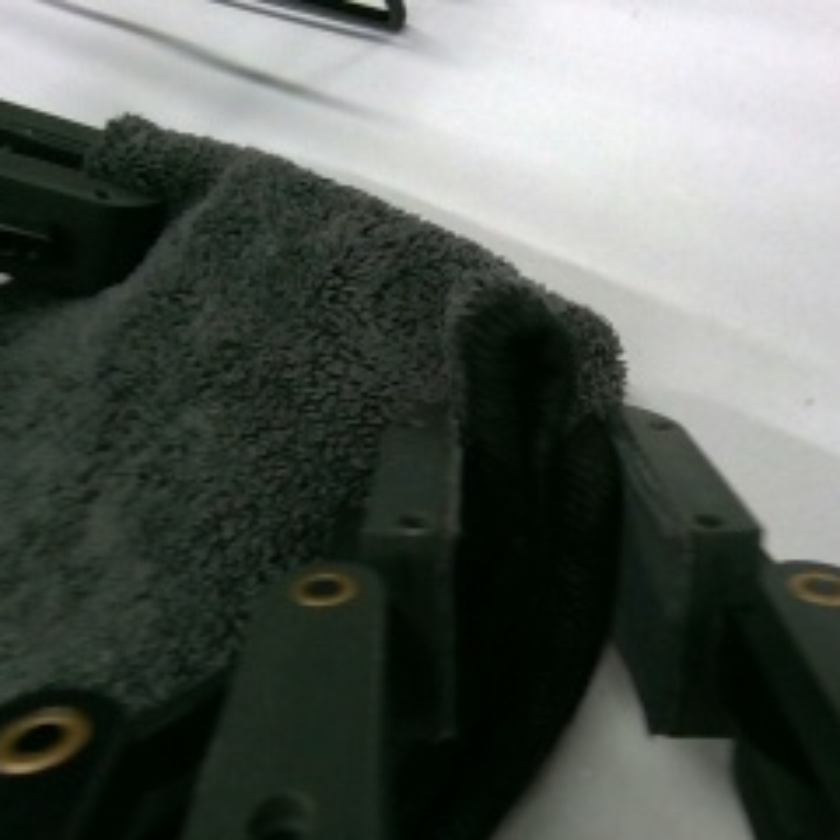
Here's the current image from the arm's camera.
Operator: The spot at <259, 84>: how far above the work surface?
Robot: 0.0 cm.
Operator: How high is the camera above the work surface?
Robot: 10.8 cm.
